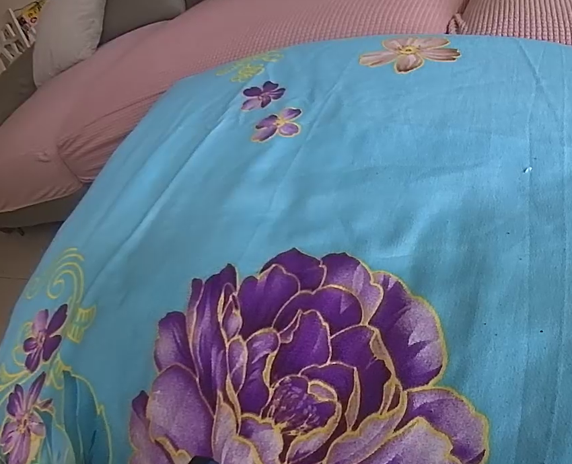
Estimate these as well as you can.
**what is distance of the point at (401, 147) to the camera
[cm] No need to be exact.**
Depth: 26 centimetres.

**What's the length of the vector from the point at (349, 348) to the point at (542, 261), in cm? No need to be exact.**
Approximately 10 centimetres.

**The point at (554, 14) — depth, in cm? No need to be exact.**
It's about 37 centimetres away.

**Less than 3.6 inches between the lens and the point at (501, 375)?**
no

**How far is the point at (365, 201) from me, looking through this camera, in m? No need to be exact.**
Maybe 0.24 metres.

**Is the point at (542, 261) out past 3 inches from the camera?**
yes

